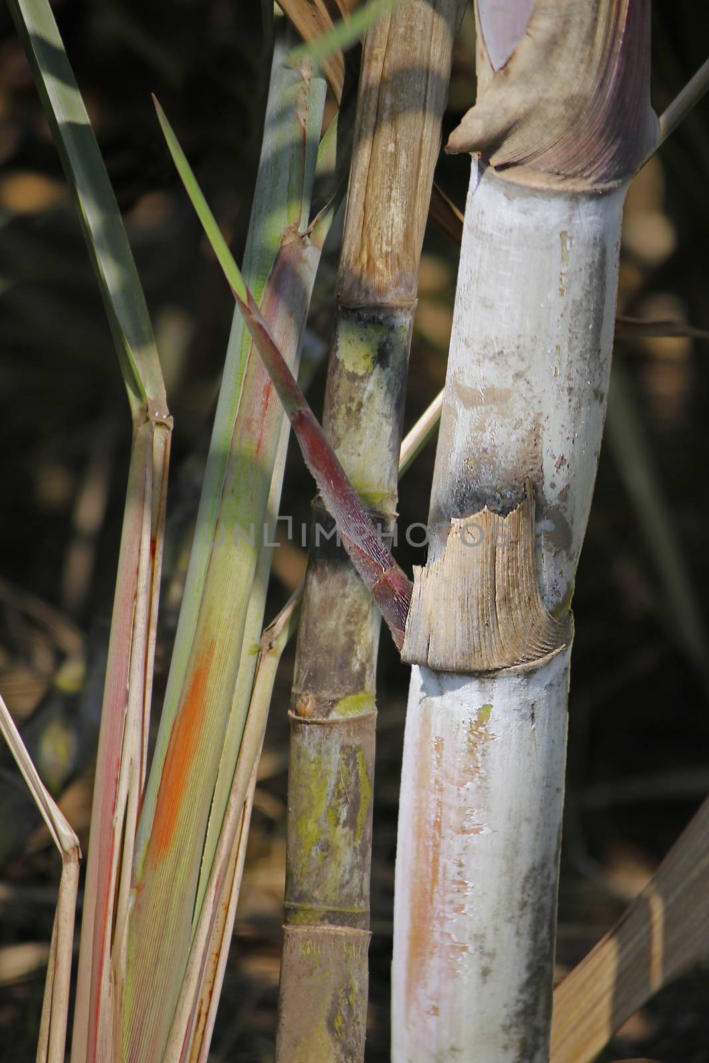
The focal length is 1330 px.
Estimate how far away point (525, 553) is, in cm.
27.3
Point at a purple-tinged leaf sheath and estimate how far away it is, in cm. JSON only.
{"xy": [333, 483], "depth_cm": 27.8}
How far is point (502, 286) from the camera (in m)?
0.265
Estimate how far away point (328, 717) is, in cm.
31.5
